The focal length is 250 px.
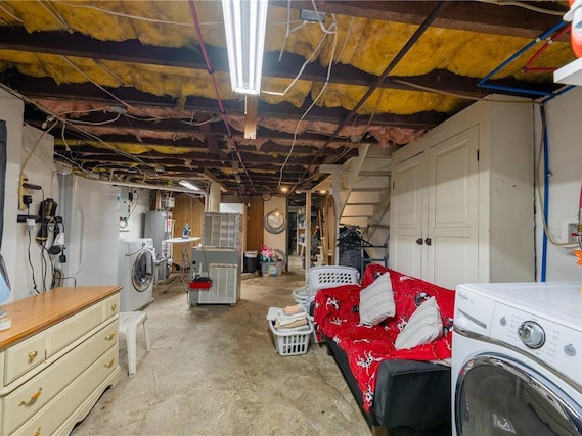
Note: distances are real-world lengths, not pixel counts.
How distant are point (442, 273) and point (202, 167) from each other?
3.65 meters

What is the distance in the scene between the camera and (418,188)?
239cm

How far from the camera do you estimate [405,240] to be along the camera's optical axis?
2624 millimetres

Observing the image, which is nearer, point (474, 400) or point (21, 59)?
point (474, 400)

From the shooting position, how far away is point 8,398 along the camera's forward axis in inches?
47.5

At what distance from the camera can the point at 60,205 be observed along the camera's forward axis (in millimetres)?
2570

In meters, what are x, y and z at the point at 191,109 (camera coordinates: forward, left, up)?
(2.00, 0.76, 0.84)

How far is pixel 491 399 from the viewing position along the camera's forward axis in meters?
0.95

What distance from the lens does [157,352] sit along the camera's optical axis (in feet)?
8.61

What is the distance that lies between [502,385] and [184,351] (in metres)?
2.67

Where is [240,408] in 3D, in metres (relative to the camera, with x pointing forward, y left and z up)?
(1.81, 0.35, -1.35)

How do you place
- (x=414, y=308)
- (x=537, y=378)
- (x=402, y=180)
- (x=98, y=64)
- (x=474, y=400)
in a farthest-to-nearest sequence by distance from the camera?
(x=402, y=180) > (x=414, y=308) > (x=98, y=64) > (x=474, y=400) > (x=537, y=378)

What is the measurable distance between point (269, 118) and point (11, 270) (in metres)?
2.21

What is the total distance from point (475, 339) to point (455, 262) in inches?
41.7

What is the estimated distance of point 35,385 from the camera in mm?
1348

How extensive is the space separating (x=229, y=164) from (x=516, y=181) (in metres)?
3.40

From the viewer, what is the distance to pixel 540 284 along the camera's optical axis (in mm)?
1154

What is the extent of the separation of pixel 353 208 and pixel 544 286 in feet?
9.88

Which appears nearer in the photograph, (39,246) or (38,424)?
(38,424)

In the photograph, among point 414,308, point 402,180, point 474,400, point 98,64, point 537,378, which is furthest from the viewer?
point 402,180

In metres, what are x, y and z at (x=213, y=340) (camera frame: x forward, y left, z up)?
(2.93, 0.88, -1.40)

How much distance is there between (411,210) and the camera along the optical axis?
252 cm
